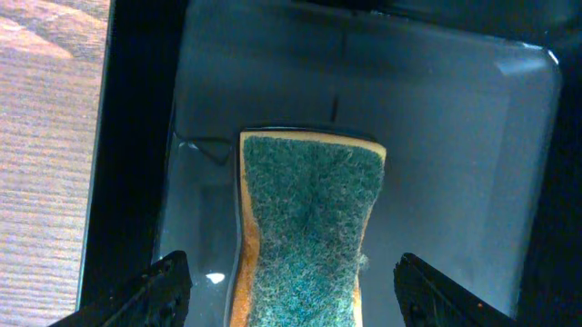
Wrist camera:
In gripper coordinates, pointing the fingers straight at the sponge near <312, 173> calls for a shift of 0.8 cm right and 2.3 cm up.
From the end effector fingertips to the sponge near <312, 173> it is 3.3 cm.
